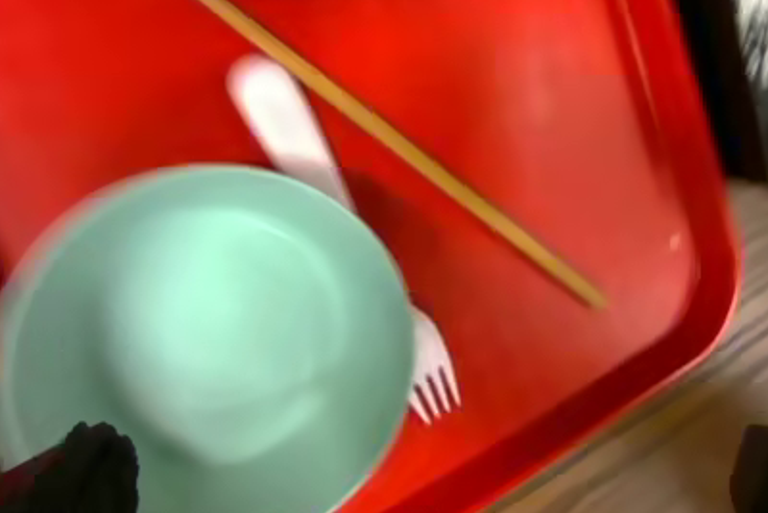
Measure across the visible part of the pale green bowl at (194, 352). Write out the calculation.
Actual span ≈ 11.9 cm
Edges: (42, 244), (368, 475)
Span in pixels = sqrt((368 - 42)^2 + (475 - 244)^2) = 400 px
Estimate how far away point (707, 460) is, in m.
0.329
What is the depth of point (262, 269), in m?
0.228
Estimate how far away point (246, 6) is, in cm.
22.4
